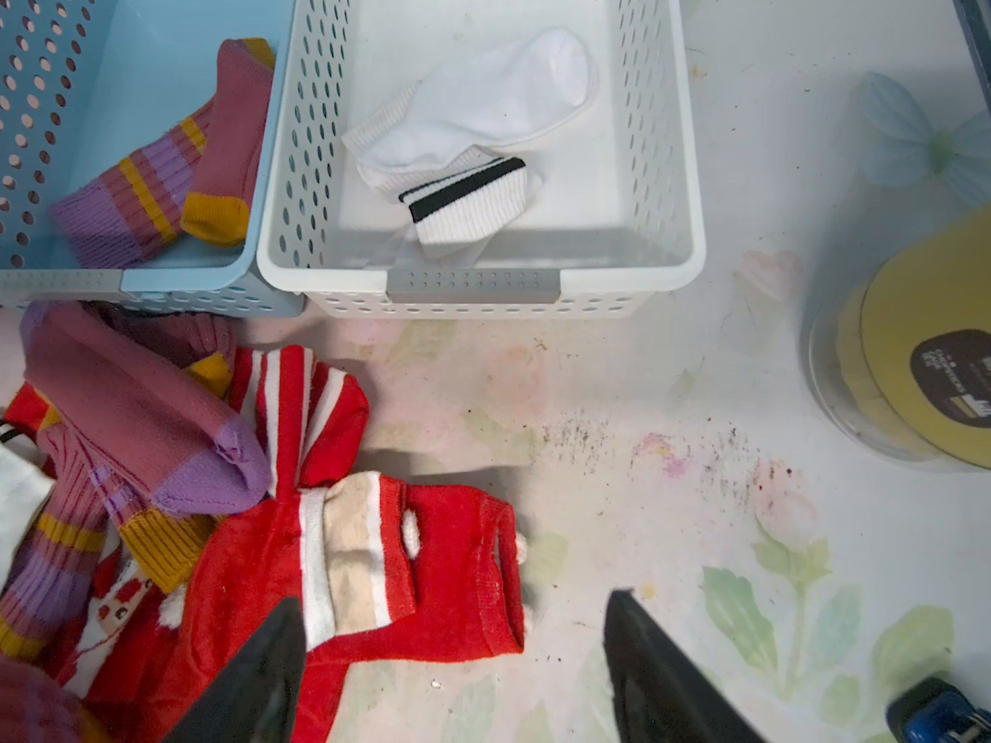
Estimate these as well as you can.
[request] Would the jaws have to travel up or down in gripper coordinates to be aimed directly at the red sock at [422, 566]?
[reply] Down
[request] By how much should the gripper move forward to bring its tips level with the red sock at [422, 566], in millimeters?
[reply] Roughly 116 millimeters
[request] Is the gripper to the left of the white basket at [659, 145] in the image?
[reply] Yes
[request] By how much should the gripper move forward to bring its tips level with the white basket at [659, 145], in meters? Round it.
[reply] Roughly 0.21 meters
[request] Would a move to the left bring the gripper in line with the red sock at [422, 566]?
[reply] Yes
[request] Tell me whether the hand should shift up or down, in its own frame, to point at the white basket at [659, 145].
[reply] Up
